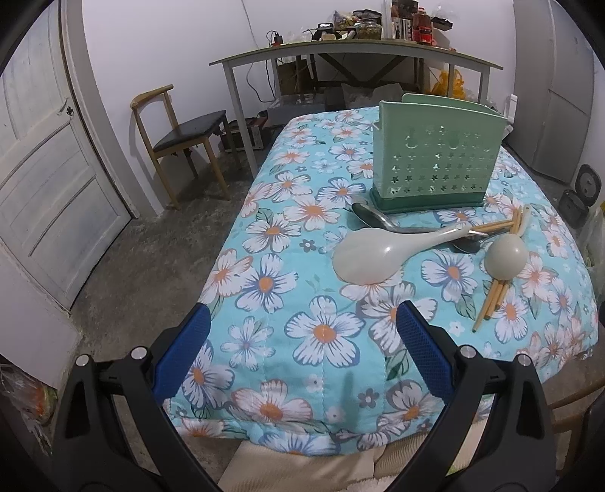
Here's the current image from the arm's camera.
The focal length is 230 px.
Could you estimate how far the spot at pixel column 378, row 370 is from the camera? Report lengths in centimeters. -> 15.9 centimetres
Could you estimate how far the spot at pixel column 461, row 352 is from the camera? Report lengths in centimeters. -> 6.1 centimetres
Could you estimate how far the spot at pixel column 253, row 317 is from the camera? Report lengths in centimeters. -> 20.5 centimetres
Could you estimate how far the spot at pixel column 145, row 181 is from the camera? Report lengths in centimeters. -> 107.5 centimetres
